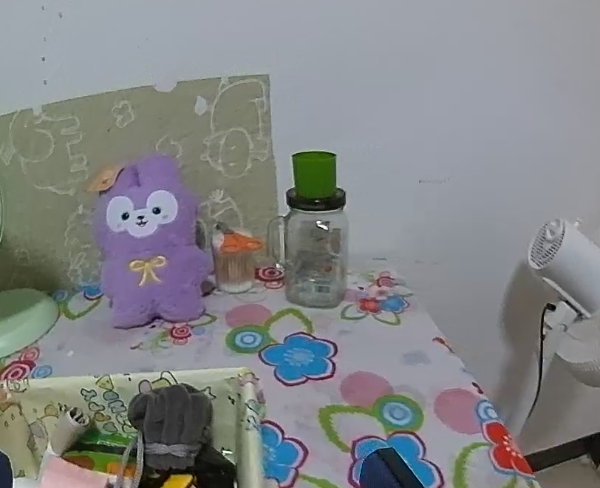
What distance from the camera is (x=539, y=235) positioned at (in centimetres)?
67.6

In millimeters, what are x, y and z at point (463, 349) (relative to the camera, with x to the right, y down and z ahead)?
(328, 188, 839)

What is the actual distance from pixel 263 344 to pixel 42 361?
0.26 meters

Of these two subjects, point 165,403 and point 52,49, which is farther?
point 52,49

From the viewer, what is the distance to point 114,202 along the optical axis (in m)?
0.54

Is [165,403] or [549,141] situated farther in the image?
[549,141]

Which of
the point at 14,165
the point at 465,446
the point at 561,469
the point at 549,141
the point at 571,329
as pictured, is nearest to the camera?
the point at 465,446

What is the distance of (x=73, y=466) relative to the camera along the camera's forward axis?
0.22 meters

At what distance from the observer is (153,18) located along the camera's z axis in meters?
0.53

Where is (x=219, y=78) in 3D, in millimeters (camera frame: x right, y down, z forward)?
(-97, -226, 584)

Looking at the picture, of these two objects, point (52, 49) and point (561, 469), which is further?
point (561, 469)

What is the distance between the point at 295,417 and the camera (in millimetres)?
389

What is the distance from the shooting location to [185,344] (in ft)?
1.62

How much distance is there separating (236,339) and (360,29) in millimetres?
457

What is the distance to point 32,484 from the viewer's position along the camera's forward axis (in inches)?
8.91

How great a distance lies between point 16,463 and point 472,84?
0.75 m

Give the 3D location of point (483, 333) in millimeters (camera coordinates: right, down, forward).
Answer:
(368, 157, 836)

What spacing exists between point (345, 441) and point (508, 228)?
1.839 feet

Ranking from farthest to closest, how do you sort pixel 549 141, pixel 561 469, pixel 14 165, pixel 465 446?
pixel 561 469
pixel 549 141
pixel 14 165
pixel 465 446

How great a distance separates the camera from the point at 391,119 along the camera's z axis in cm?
65.3

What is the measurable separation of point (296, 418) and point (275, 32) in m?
0.48

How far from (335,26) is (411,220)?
1.033ft

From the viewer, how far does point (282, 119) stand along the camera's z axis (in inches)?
24.53
